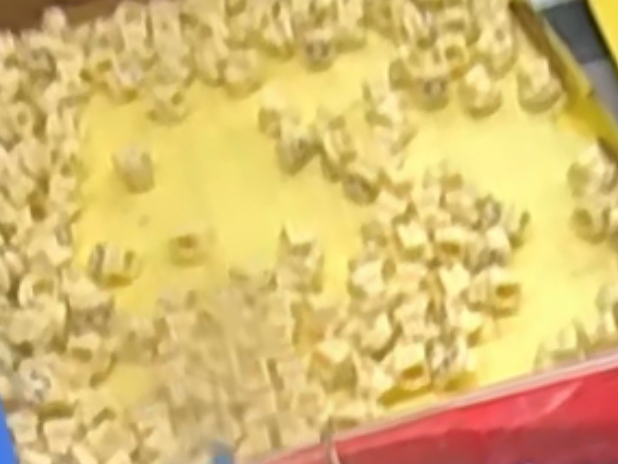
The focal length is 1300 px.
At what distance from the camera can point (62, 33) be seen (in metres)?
0.526

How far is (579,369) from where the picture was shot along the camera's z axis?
1.294ft

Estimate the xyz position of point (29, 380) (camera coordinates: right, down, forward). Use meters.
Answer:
(-0.090, 0.047, 0.414)

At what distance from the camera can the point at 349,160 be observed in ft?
1.554

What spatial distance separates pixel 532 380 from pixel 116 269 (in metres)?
0.152

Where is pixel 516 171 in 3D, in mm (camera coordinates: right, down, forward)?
(78, -23, 488)

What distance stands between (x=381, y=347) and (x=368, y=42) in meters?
0.159

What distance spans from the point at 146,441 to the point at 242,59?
0.176 meters

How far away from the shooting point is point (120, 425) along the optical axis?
410 mm

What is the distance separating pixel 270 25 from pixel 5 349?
0.592ft

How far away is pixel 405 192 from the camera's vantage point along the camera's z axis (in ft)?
1.519

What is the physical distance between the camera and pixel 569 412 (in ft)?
1.281

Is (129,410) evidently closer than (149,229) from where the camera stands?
Yes

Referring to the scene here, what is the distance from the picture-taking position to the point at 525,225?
1.482ft

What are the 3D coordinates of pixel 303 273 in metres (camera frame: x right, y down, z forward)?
(-0.002, 0.014, 0.441)

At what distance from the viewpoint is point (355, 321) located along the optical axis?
427mm

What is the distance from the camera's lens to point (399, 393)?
1.350 feet

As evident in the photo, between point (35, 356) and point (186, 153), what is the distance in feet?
0.356
